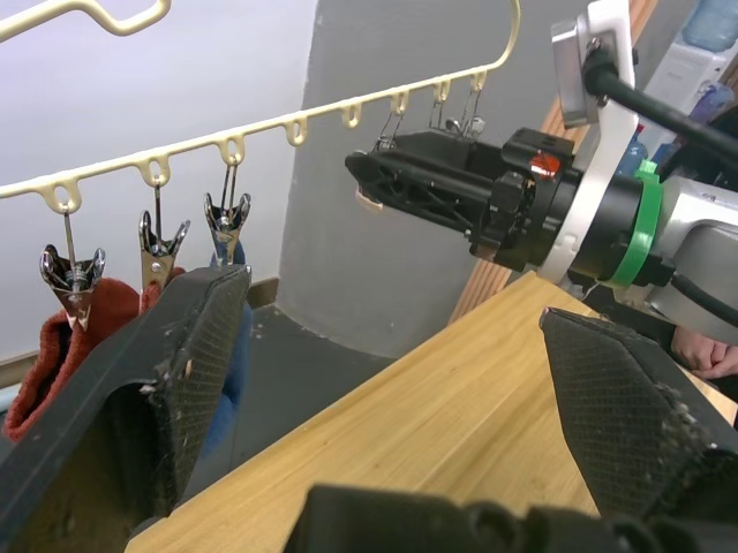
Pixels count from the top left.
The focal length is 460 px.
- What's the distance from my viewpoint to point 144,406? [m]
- around 0.060 m
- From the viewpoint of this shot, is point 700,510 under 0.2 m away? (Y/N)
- Y
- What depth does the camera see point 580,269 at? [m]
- around 0.201 m
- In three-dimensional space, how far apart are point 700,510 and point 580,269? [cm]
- around 15.0 cm
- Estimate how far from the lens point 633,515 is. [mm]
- around 70 mm
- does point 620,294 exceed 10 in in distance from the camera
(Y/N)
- N
